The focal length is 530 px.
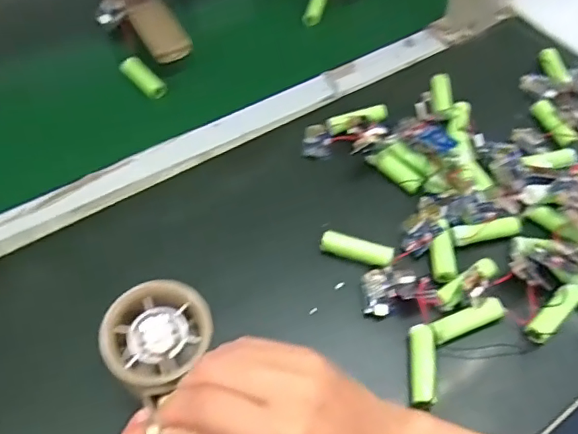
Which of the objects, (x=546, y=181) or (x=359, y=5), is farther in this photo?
(x=359, y=5)

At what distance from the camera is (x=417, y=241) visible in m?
0.381

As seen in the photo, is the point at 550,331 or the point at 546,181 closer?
the point at 550,331

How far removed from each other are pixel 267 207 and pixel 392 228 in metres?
0.097

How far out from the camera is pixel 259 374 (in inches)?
9.56

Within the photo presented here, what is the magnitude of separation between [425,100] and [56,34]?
0.586 metres

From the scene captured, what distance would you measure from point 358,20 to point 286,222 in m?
0.377

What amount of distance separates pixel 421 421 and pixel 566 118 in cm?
31.7

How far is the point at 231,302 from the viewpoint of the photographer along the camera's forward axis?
368 millimetres

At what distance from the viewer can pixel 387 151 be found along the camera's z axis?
0.429 m

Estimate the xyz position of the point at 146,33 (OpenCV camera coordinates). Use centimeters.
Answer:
(-13.3, -17.1, 49.7)

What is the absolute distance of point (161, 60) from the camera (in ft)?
1.608

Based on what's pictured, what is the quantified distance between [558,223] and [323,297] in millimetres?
182

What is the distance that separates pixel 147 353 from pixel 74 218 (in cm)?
15.1

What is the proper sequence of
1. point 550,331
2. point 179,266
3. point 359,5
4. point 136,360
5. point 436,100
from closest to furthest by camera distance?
point 136,360 < point 550,331 < point 179,266 < point 436,100 < point 359,5

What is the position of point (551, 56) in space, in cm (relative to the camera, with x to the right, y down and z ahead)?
(25.5, -15.6, 51.1)

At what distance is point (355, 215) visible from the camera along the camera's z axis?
0.407m

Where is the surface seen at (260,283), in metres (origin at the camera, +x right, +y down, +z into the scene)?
(-0.020, 0.047, 0.378)

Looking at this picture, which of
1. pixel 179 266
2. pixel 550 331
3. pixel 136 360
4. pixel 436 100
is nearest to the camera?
pixel 136 360

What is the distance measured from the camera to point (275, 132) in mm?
454

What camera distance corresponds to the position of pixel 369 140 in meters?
0.400

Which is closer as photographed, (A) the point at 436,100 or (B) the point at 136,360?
(B) the point at 136,360

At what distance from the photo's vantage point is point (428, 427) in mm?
272
